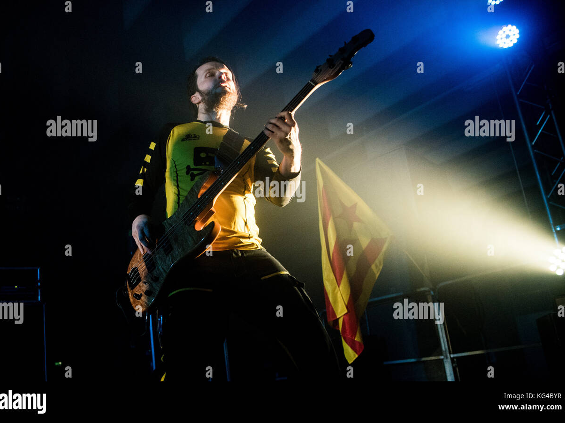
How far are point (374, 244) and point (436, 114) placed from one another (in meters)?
2.38

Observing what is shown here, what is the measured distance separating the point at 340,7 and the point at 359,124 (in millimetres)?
2134

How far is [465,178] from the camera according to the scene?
23.6ft

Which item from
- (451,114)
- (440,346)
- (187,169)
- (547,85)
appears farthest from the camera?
(451,114)

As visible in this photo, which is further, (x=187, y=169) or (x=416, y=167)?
(x=416, y=167)

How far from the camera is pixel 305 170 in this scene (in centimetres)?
659

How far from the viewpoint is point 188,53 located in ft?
15.8

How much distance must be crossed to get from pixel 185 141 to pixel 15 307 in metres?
2.98

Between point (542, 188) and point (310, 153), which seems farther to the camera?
point (310, 153)

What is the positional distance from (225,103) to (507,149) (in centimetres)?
560

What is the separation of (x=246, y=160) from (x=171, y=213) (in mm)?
461

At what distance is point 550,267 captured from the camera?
159 inches

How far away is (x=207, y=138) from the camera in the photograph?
2303 millimetres

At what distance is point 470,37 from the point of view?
4972 millimetres

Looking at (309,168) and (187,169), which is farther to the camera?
(309,168)

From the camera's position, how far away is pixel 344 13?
15.2ft

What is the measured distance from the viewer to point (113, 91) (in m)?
4.85

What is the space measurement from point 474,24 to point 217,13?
2749mm

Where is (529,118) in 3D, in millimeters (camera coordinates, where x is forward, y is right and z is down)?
(4541, 2531, -956)

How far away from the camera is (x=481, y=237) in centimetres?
641

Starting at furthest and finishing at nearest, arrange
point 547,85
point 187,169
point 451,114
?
point 451,114
point 547,85
point 187,169

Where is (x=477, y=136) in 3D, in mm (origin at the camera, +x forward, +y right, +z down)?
(6590, 2900, -1116)

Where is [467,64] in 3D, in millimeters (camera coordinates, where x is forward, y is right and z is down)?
(5434, 2271, -1802)
